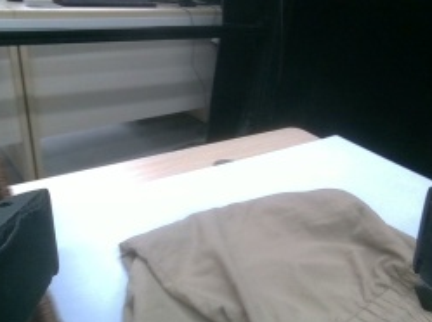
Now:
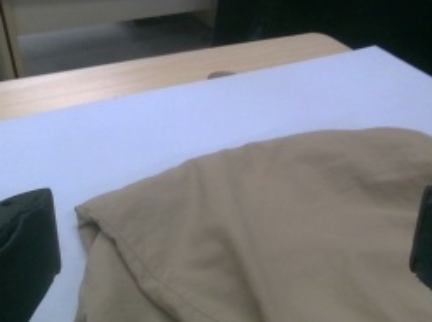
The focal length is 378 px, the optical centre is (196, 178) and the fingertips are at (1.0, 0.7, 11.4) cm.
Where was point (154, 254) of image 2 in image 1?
[171, 268]
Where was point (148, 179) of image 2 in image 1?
[164, 226]
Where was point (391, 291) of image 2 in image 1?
[320, 286]
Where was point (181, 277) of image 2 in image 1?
[188, 281]
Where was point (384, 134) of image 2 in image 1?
[320, 193]
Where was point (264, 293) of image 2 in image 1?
[241, 286]
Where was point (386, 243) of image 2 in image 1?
[319, 260]
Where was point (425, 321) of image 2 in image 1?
[340, 301]
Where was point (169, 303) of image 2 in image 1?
[181, 292]
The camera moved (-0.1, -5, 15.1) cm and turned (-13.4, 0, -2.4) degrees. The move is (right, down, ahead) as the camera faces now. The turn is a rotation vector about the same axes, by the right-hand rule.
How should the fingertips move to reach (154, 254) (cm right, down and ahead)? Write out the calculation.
In image 1: (171, 268)
Lens distortion: small
With the camera's turn undone = (171, 268) rotated by (13.4, 0, 2.4) degrees = (170, 177)
Shift in y = 177 − 254 = -77 px
Pixels from centre = 177 − 178 = -1 px
Depth = (focal length × move down − pixels from centre × move ahead) ÷ shift = (378 × (-5) − (-1) × 15.1) ÷ (-77) = (-1890 − (-15.1)) ÷ (-77) = -1874.9 ÷ (-77) = 24.3 cm
Right of the camera = (x − centre x) × depth ÷ focal length = (154 − 196) × 24.3 ÷ 378 = -2.7 cm
Down from the camera = (y − centre y) × depth ÷ focal length = (254 − 178) × 24.3 ÷ 378 = 4.9 cm
Offset = (right, down, depth) − fingertips = (-2.7, 4.9, 24.3) − (1.0, 0.7, 11.4) = (-3.7, 4.2, 12.9) cm
Between the fingers? no
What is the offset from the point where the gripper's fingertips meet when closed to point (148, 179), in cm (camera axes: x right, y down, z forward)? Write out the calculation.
In image 1: (164, 226)
Lens distortion: small
With the camera's turn undone = (164, 226) rotated by (13.4, 0, 2.4) degrees = (164, 136)
Shift in y = 136 − 179 = -43 px
Pixels from centre = 136 − 178 = -42 px
Depth = (focal length × move down − pixels from centre × move ahead) ÷ shift = (378 × (-5) − (-42) × 15.1) ÷ (-43) = (-1890 − (-634.2)) ÷ (-43) = -1255.8 ÷ (-43) = 29.2 cm
Right of the camera = (x − centre x) × depth ÷ focal length = (148 − 196) × 29.2 ÷ 378 = -3.7 cm
Down from the camera = (y − centre y) × depth ÷ focal length = (179 − 178) × 29.2 ÷ 378 = 0.1 cm
Offset = (right, down, depth) − fingertips = (-3.7, 0.1, 29.2) − (1.0, 0.7, 11.4) = (-4.7, -0.6, 17.8) cm
Between the fingers? no
